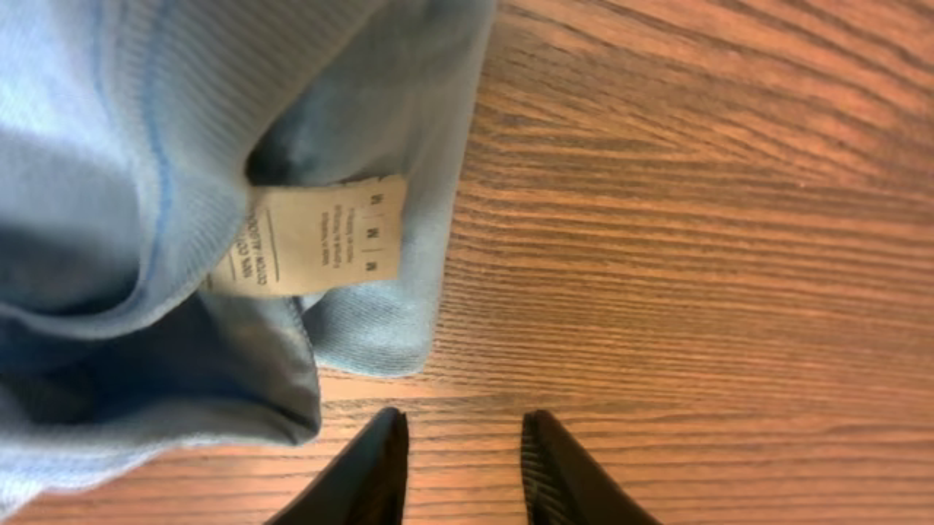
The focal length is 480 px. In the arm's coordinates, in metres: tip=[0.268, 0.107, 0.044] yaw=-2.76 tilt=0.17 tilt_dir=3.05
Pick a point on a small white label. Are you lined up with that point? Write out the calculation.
Small white label: at (294, 239)
Going straight down, the gripper lands at: (440, 315)
Error right in the image ~ -0.029 m
Error up in the image ~ 0.035 m
Image right, in the arm's axes = (cos(yaw), sin(yaw)) = (cos(-2.76), sin(-2.76)) = (-0.928, -0.372)
Image up, in the arm's axes = (-sin(yaw), cos(yaw)) = (0.372, -0.928)
Move = error right * image right + error up * image up = -0.029 * (-0.928, -0.372) + 0.035 * (0.372, -0.928) = (0.040, -0.022) m
New position = tip + move = (0.268, 0.107) + (0.040, -0.022) = (0.308, 0.085) m
Length of the move = sqrt(0.040**2 + (-0.022)**2) = 0.046 m
Lined up (within 0.02 m)? 0.046 >= 0.02, so no
